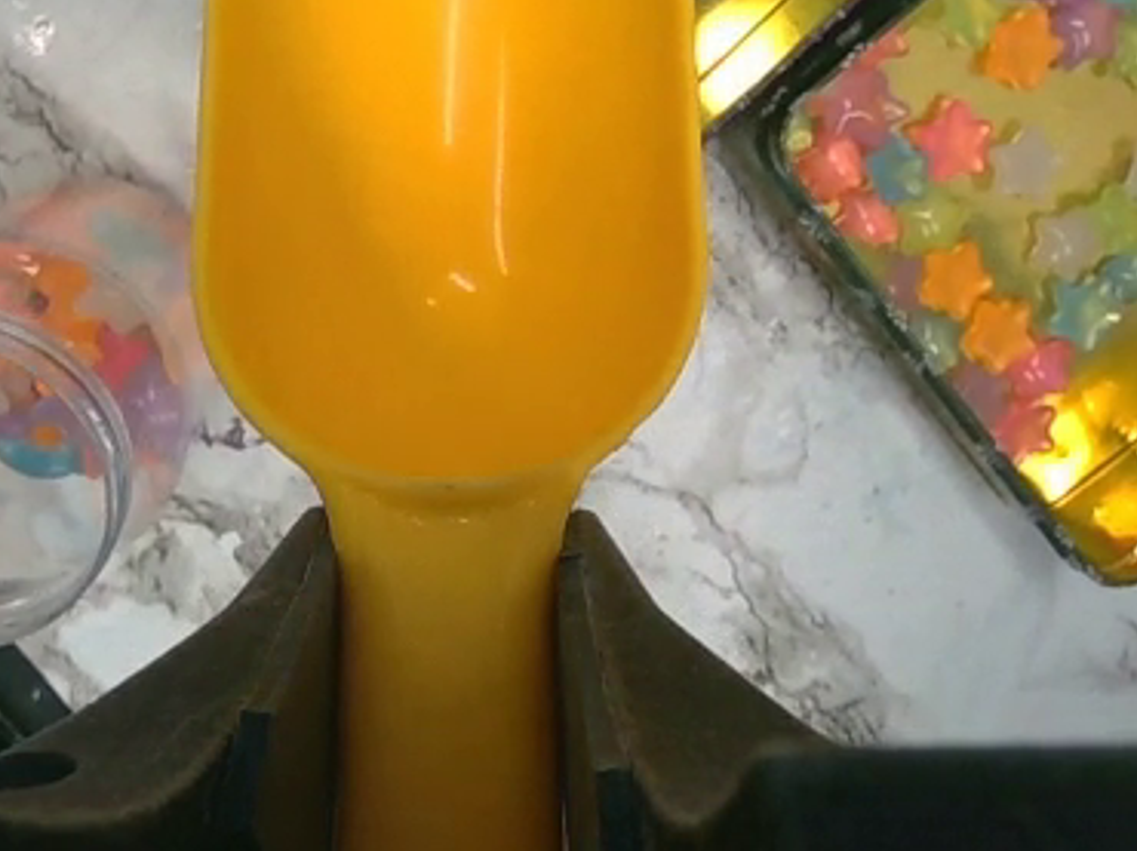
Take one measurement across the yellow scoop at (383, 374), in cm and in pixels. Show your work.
Physical span ≈ 4.7 cm
Endpoints: (219, 374), (674, 374)
Apparent span = 674 - 219 = 455 px
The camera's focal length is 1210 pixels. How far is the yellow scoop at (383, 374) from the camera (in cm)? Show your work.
Distance from the camera = focal length · physical span / apparent span = 1210 · 4.7 / 455 = 12.5 cm
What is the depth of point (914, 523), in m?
0.376
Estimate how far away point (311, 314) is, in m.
0.120
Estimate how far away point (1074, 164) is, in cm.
33.5
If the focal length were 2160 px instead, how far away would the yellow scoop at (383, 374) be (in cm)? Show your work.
Distance from the camera = focal length · physical span / apparent span = 2160 · 4.7 / 455 = 22.3 cm
